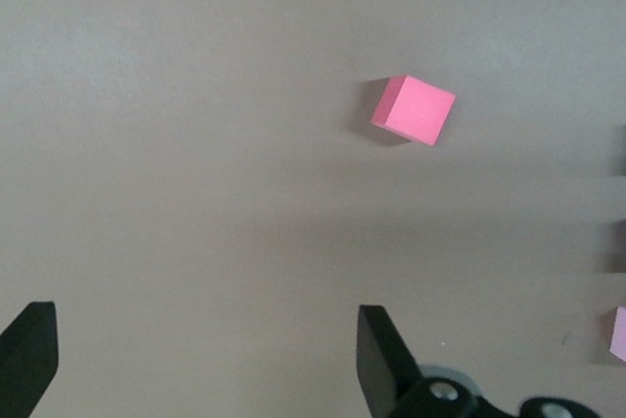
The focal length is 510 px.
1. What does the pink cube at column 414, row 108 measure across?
about 2.8 inches
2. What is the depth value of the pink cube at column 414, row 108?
about 22.0 inches
